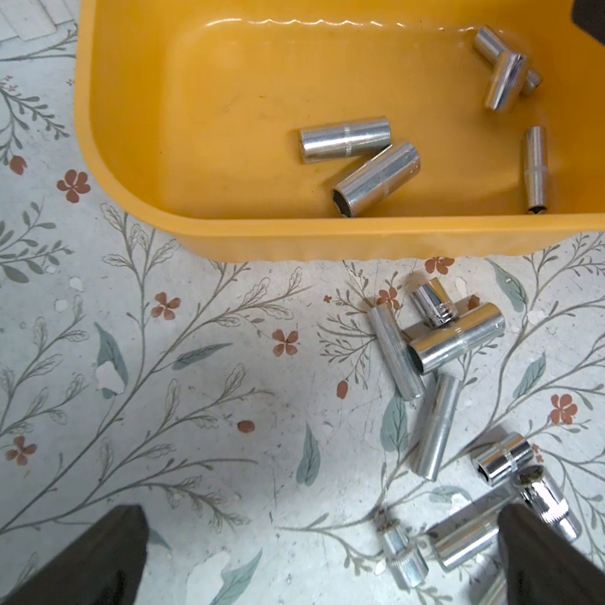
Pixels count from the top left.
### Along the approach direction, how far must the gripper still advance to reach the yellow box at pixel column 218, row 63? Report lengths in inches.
I'd say 7.3 inches.

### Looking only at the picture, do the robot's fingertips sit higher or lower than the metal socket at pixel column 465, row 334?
In the picture, the robot's fingertips appear lower than the metal socket at pixel column 465, row 334.

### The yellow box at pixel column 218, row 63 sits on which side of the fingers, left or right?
Going by the photo, left.

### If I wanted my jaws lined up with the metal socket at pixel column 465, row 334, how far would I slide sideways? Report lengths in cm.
It comes to 6.6 centimetres right.

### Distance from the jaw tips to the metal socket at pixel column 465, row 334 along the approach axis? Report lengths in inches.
The metal socket at pixel column 465, row 334: 3.9 inches.

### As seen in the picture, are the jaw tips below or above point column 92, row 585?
The jaw tips appear above point column 92, row 585 in the picture.

